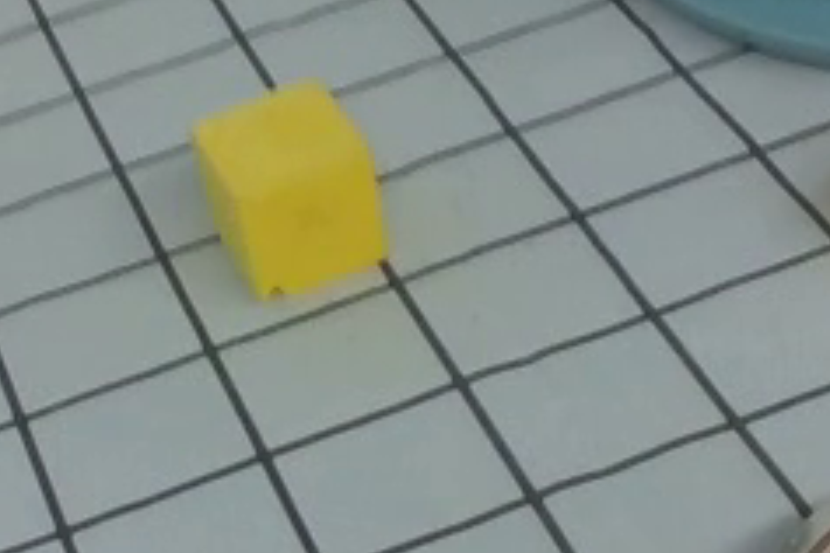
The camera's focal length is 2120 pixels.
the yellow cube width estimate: 38 mm
